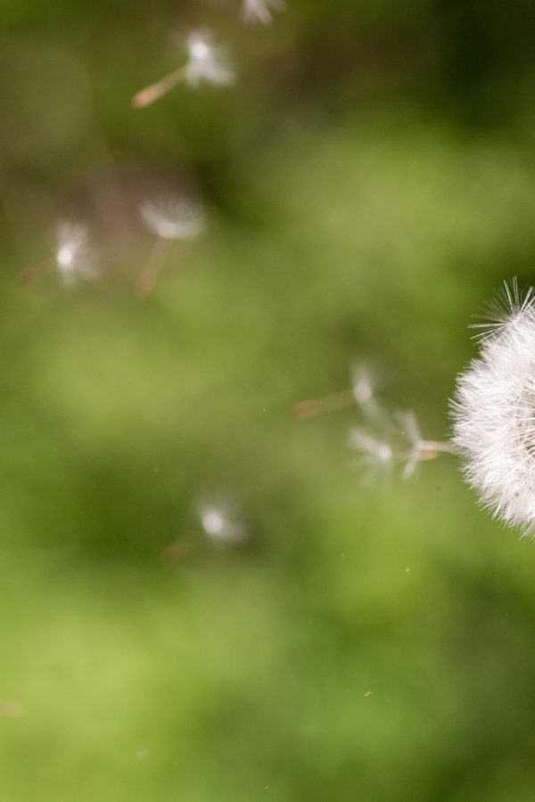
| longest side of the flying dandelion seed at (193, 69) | 13 mm. |
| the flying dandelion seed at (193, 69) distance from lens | 115 mm. |
